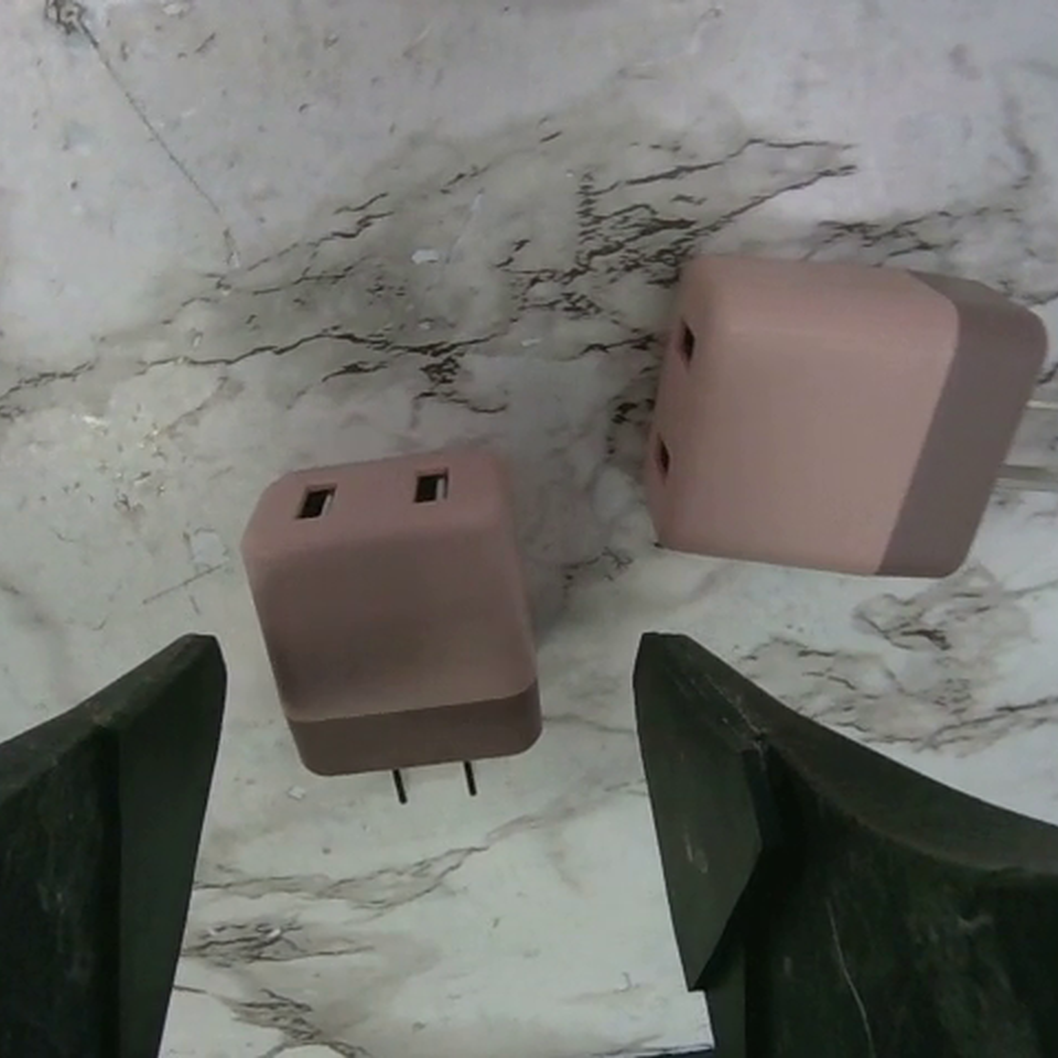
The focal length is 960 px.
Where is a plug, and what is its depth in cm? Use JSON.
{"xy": [382, 556], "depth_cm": 13.8}
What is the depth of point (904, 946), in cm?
6.2
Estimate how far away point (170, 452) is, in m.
0.158
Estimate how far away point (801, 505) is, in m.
0.133
